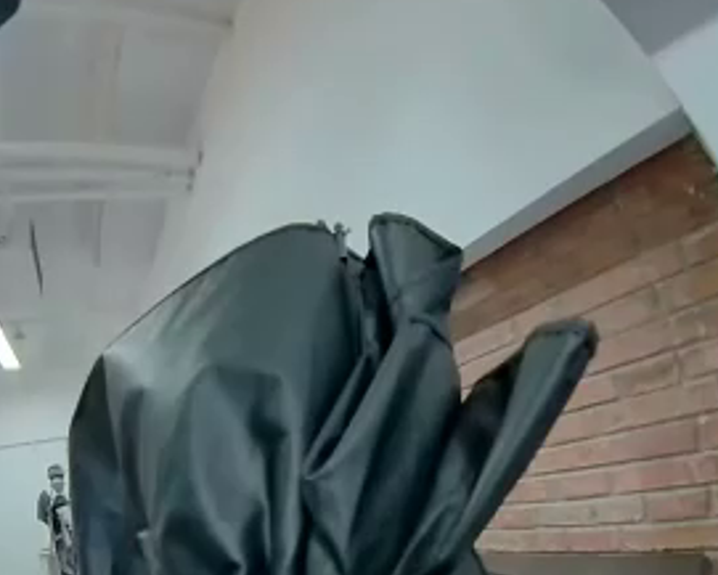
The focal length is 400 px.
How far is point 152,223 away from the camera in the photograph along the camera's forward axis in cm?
276.0

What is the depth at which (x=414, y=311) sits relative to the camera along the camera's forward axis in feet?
0.33

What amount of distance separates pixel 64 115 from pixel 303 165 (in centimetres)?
165.5

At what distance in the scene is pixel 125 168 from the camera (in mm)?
1929

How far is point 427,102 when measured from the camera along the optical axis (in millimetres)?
883

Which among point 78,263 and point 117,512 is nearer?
point 117,512

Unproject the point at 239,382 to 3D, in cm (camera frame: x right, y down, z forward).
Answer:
(-2.6, 2.0, 8.3)

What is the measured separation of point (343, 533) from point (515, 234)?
80.6 cm

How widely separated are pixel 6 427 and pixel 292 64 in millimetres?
4354

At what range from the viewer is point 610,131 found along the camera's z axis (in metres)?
0.60

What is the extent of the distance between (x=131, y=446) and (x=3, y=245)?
2.83 meters

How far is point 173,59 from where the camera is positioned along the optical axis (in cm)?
185.4

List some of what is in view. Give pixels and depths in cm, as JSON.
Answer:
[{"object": "folded black umbrella", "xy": [287, 422], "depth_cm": 8.1}]

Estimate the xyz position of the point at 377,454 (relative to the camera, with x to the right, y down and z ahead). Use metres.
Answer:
(0.005, 0.036, 0.082)

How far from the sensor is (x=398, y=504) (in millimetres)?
79

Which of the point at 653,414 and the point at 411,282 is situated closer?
the point at 411,282

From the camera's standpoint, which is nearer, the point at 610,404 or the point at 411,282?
the point at 411,282

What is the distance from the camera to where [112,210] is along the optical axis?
2491mm
